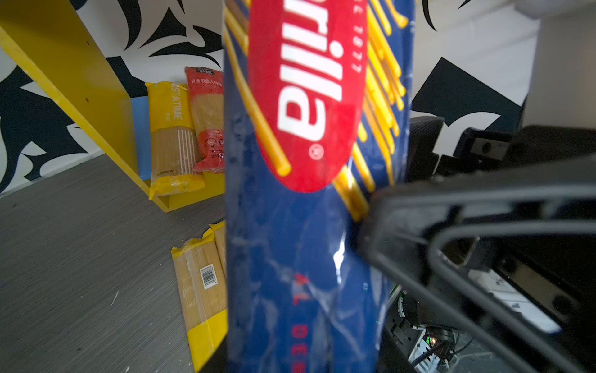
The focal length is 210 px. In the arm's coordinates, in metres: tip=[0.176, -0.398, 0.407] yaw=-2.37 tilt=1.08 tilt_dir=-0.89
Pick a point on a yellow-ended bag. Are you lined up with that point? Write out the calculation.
Yellow-ended bag: at (174, 149)
Spot straight below the gripper: (273, 326)
Gap right in the picture ≈ -0.199 m
Gap up in the picture ≈ 0.241 m
Picture right, in the arm's axes = (cos(yaw), sin(yaw)) = (cos(-2.37), sin(-2.37)) = (-0.717, -0.697)
Picture up, in the arm's axes = (-sin(yaw), cos(yaw)) = (0.697, -0.717)
Move = gap right × picture right + gap up × picture up = -0.199 × (-0.717, -0.697) + 0.241 × (0.697, -0.717) = (0.311, -0.034) m
Target = tip + move = (0.176, -0.398) + (0.311, -0.034) = (0.487, -0.432) m
Length of the move = √(0.311² + (-0.034)²) = 0.313 m
Lined up (within 0.02 m)? 0.313 ≥ 0.02, so no
